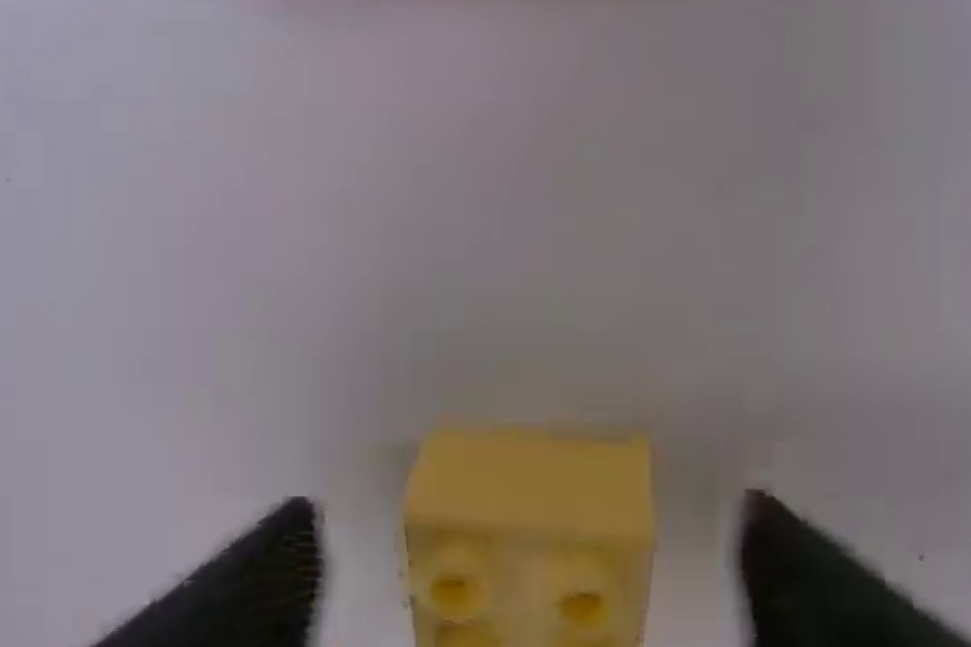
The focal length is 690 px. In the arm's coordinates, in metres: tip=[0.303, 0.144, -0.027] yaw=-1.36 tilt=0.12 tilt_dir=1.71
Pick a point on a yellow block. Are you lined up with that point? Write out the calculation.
Yellow block: pixel (526, 525)
Going straight down, the gripper lands at: (527, 531)
Offset right in the image ~ 0.001 m
Offset up in the image ~ 0.011 m
Image right, in the arm's axes = (cos(yaw), sin(yaw)) = (cos(-1.36), sin(-1.36)) = (0.209, -0.978)
Image up, in the arm's axes = (-sin(yaw), cos(yaw)) = (0.978, 0.209)
Move = offset right * image right + offset up * image up = 0.001 * (0.209, -0.978) + 0.011 * (0.978, 0.209) = (0.011, 0.001) m
New position = tip + move = (0.303, 0.144) + (0.011, 0.001) = (0.314, 0.145) m
Distance to move = sqrt(0.011**2 + 0.001**2) = 0.011 m
Lined up (within 0.02 m)? 0.011 < 0.02, so yes
